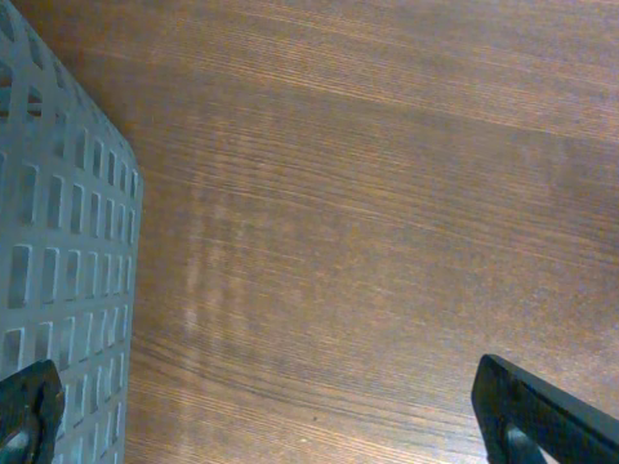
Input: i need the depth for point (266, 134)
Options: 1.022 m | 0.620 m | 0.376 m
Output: 0.376 m
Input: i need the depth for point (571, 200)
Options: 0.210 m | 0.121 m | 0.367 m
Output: 0.367 m
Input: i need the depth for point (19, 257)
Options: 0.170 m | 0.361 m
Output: 0.170 m
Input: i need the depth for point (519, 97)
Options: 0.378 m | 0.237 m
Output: 0.378 m
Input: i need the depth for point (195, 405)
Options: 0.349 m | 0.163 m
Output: 0.349 m
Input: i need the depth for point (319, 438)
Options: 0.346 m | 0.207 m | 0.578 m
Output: 0.346 m
